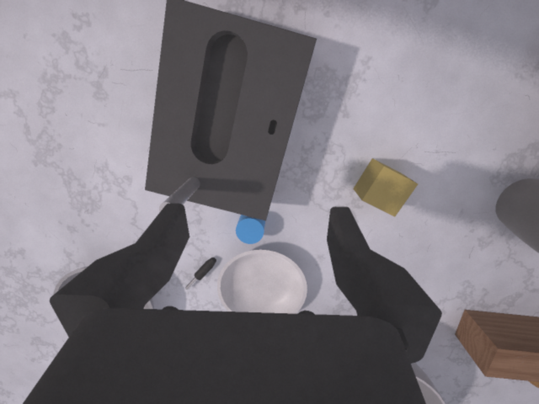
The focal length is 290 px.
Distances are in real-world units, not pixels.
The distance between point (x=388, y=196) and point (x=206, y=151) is 5.3 in.
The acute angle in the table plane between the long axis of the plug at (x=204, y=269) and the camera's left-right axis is 49 degrees.
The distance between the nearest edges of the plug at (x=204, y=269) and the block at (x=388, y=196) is 5.3 in.
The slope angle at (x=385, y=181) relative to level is 0 degrees.
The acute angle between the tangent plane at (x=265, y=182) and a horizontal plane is 0 degrees.
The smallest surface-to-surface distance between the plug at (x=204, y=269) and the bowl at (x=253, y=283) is 0.5 in.
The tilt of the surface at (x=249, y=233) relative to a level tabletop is 0 degrees.
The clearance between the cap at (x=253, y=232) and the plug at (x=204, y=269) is 1.5 in.
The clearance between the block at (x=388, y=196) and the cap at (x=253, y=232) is 3.1 in.
